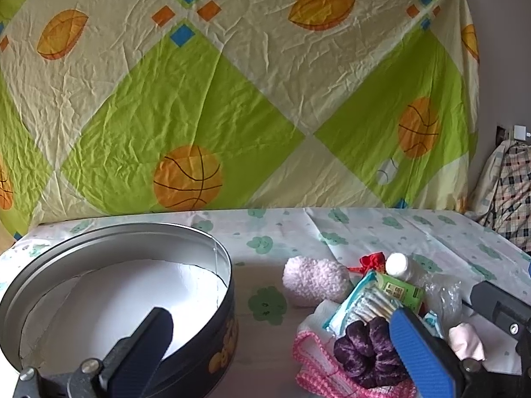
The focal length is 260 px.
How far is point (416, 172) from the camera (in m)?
0.599
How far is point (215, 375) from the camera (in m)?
0.188
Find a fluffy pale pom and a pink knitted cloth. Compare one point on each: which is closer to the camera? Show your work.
Fluffy pale pom: at (310, 281), depth ≈ 24.9 cm
Pink knitted cloth: at (322, 376), depth ≈ 18.1 cm
Depths: 18.1 < 24.9
Closer: pink knitted cloth
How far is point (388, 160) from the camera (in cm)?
57.8
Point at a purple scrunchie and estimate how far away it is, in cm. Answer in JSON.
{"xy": [368, 357], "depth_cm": 17.3}
